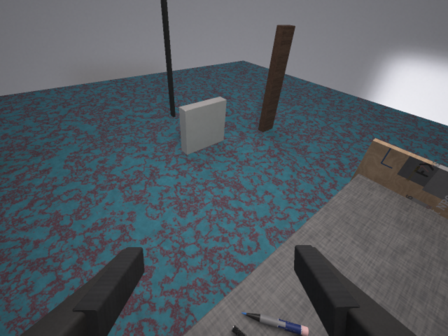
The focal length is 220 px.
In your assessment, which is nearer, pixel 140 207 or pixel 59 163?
pixel 140 207

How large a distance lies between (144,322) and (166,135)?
1884 millimetres

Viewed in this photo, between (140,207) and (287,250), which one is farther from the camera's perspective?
(140,207)

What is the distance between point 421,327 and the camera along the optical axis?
35.3cm

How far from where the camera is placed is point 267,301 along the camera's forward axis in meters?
0.367

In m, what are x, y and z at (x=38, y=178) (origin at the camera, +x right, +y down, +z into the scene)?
(-1.579, 0.092, 1.882)

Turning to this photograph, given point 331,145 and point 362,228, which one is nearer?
point 362,228

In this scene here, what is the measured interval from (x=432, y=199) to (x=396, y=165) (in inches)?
4.42

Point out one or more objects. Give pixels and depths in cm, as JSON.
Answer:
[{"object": "marker", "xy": [279, 323], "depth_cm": 33.3}]

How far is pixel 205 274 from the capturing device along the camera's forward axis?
1.337 metres

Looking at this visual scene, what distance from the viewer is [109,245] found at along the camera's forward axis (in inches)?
56.79

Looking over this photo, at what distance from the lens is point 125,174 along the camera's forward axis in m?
2.005

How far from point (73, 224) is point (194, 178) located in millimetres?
960

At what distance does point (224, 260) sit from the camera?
141.5 cm

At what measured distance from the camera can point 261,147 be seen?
251.3 cm

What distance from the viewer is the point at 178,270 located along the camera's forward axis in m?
1.350

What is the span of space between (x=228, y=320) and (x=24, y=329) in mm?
1331

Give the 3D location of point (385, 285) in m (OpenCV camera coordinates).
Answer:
(0.292, 0.214, 0.401)
